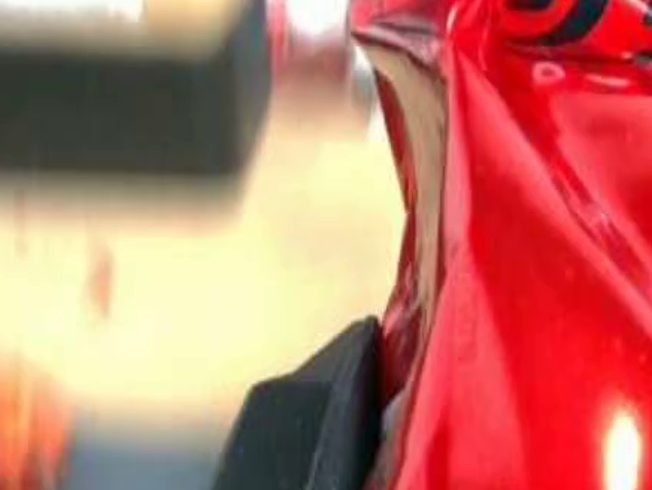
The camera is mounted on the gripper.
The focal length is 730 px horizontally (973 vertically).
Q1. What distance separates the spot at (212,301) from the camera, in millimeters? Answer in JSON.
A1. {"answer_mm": 365}

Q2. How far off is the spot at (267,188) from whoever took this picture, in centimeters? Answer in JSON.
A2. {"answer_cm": 43.1}

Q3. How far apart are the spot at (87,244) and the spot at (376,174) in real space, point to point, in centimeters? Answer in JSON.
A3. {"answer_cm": 15.8}

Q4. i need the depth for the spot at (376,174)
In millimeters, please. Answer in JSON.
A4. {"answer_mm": 436}

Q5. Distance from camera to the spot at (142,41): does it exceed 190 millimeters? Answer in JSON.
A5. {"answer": true}

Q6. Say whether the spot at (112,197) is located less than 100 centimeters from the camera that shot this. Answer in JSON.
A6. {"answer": true}

